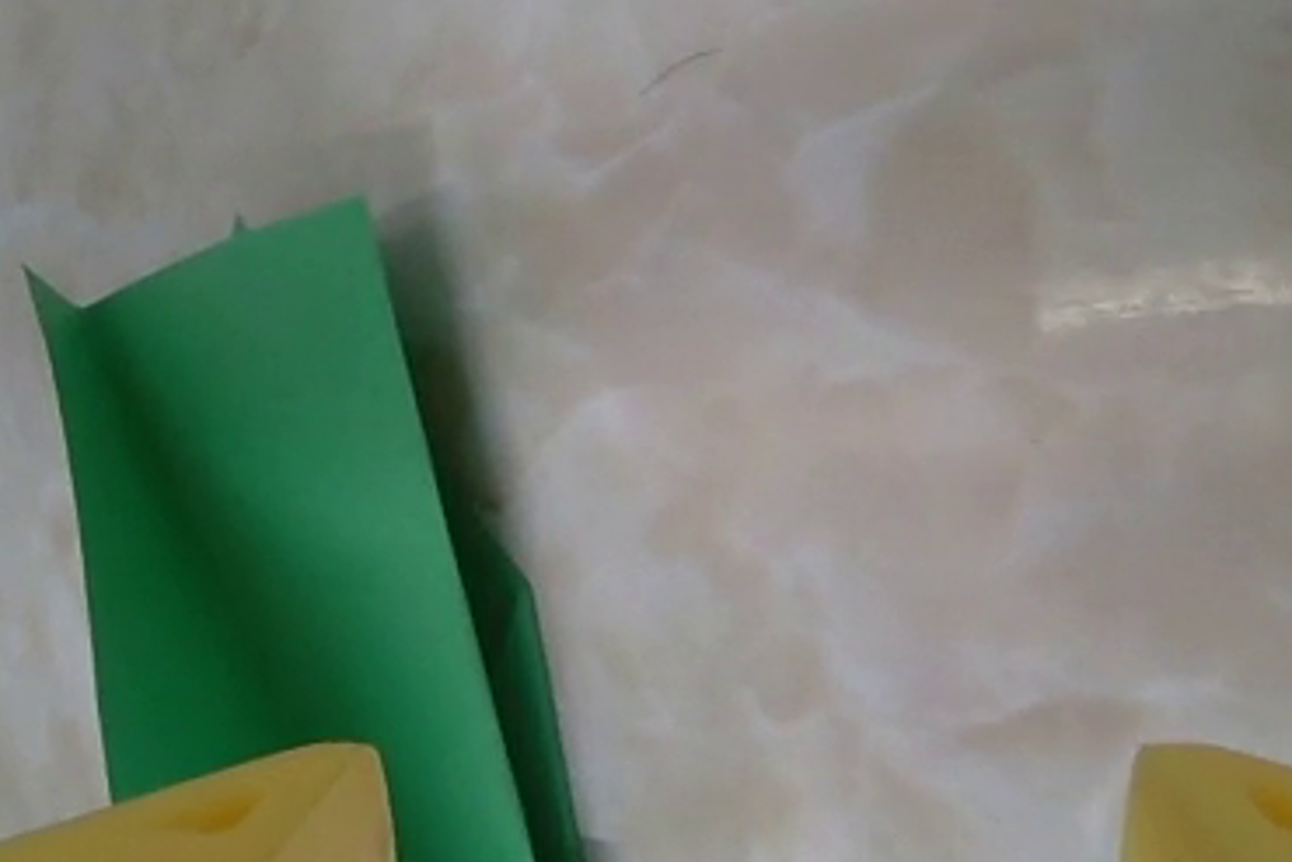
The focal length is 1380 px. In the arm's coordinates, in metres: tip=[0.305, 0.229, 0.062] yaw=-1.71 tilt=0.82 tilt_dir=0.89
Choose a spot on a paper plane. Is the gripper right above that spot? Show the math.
Paper plane: at (281, 560)
Going straight down, the gripper lands at: (1142, 621)
Gap right in the picture ≈ -0.125 m
Gap up in the picture ≈ -0.010 m, after correcting for the viewing angle (in raw pixels, the point is above the landing spot)
Picture right, in the arm's axes = (cos(yaw), sin(yaw)) = (cos(-1.71), sin(-1.71)) = (-0.139, -0.990)
Picture up, in the arm's axes = (-sin(yaw), cos(yaw)) = (0.990, -0.139)
Move = gap right × picture right + gap up × picture up = -0.125 × (-0.139, -0.990) + (-0.010) × (0.990, -0.139) = (0.007, 0.125) m
Target = tip + move = (0.305, 0.229) + (0.007, 0.125) = (0.312, 0.354) m
Distance to move = √(0.007² + 0.125²) = 0.125 m
Lined up (within 0.02 m)? 0.125 ≥ 0.02, so no
